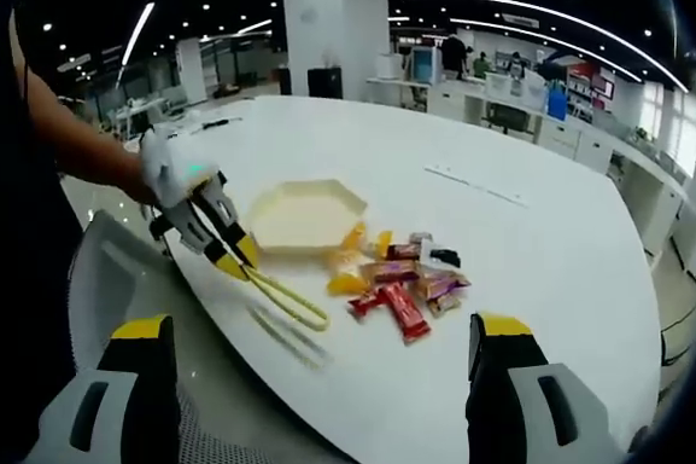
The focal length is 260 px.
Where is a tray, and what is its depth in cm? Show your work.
Location: (298, 216)
Edge pixels: (247, 217), (360, 217)
Span in pixels = 360 - 247 = 113 px
True span ≈ 20.4 cm
Distance from the camera = focal length × true span / span in pixels = 260 × 20.4 / 113 = 46.9 cm
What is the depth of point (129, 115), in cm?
401.6
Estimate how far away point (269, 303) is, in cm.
31.8
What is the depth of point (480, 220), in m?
0.43
